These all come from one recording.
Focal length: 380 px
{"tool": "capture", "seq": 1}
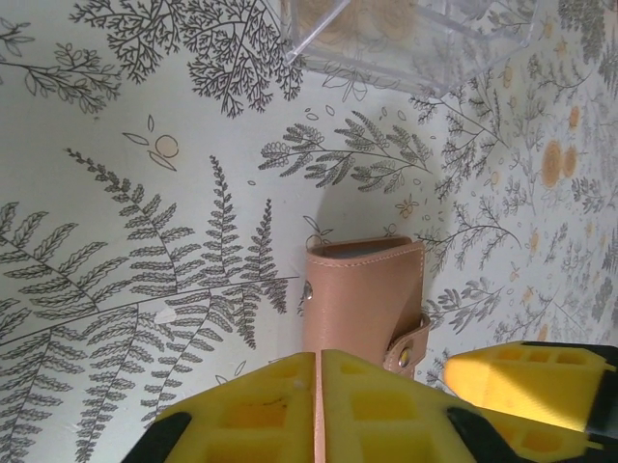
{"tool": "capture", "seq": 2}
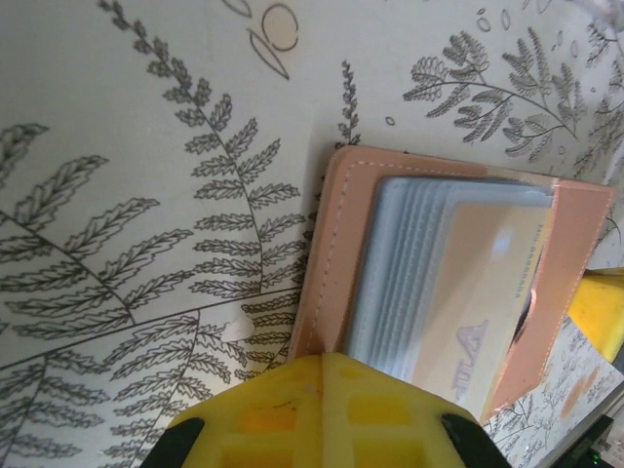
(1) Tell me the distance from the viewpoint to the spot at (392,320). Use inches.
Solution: 3.6 inches
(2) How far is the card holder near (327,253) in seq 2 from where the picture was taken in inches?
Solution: 3.2 inches
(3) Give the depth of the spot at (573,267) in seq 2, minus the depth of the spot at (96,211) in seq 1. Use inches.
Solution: 2.1 inches
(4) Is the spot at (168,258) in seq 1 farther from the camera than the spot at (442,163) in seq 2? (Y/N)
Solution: Y
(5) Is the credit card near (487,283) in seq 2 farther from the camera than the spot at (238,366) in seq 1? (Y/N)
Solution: N
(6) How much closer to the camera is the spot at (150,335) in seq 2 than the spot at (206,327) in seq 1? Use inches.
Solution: 2.9 inches
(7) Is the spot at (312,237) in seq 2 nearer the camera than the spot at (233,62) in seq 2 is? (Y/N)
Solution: N
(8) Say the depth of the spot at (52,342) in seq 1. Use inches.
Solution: 4.4 inches
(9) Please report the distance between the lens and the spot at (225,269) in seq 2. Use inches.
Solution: 2.9 inches
